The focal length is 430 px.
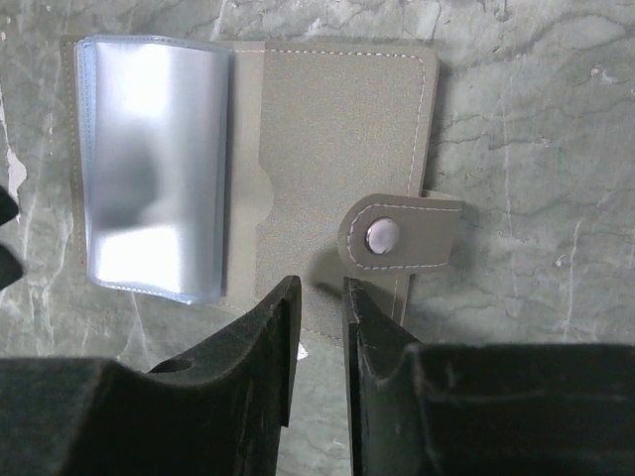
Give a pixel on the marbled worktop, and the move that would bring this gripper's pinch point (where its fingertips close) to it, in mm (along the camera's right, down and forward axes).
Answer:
(585, 149), offset (73, -42, -35)

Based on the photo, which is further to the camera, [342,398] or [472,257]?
[342,398]

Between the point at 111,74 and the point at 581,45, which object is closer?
the point at 581,45

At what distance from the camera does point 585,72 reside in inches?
4.37

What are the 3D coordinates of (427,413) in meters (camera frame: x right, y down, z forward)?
(0.009, 0.014, 0.034)

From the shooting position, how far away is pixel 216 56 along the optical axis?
0.155 meters

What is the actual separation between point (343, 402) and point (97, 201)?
0.129 meters

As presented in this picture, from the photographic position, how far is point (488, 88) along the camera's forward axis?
0.122m

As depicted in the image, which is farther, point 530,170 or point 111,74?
point 111,74

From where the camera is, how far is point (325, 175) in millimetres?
150

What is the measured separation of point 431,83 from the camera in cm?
12.8

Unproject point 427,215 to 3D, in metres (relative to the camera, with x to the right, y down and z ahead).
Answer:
(0.034, -0.007, 0.131)

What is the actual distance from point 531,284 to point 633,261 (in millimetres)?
27

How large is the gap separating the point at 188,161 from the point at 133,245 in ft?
0.145

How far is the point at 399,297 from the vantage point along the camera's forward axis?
148mm

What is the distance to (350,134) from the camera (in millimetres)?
143

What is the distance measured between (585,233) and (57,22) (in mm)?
226

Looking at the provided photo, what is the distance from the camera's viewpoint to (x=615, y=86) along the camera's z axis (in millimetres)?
109
